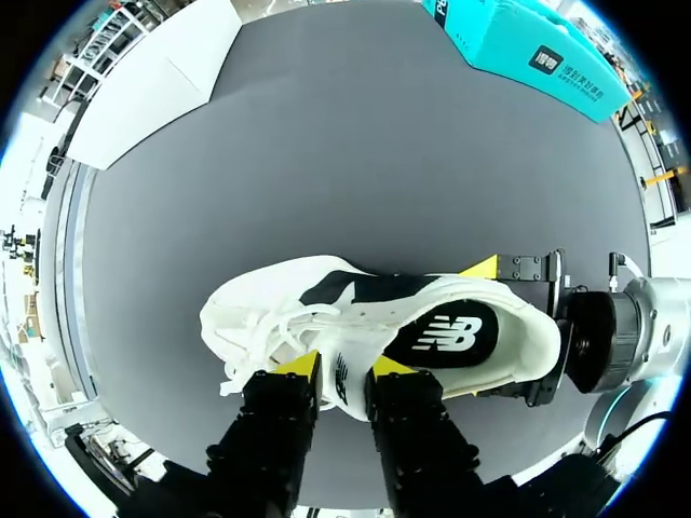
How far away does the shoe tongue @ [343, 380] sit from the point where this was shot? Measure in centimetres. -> 9.8 cm
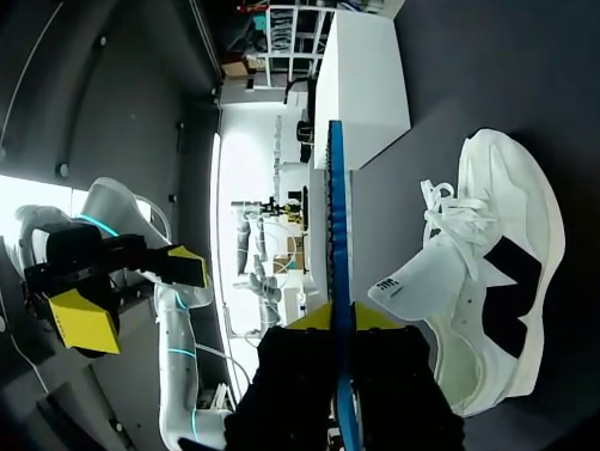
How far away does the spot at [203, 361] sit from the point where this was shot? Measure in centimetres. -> 457.8 cm
